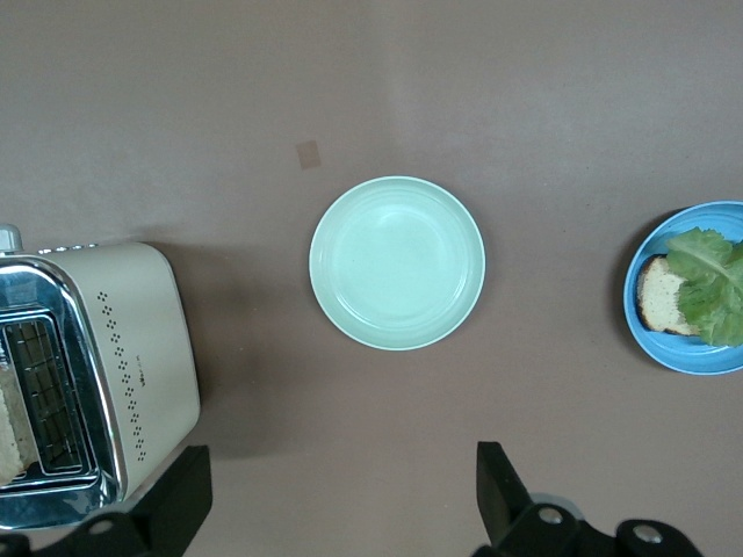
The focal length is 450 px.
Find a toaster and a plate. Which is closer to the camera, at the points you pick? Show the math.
Toaster: pixel (96, 347), depth ≈ 38.4 cm
Plate: pixel (396, 250), depth ≈ 52.4 cm
Comparison: 38.4 < 52.4
Answer: toaster
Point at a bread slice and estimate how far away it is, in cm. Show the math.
Position in the image: (658, 284)
Opposite edges: (650, 258), (670, 332)
Apparent span = √((670 − 650)² + (332 − 258)²) = 77 px
True span ≈ 9.0 cm
Depth = focal length × true span / apparent span = 450 × 9.0 / 77 = 52.6 cm
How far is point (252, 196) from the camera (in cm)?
52.9
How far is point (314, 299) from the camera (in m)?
0.55
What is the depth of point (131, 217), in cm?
53.9
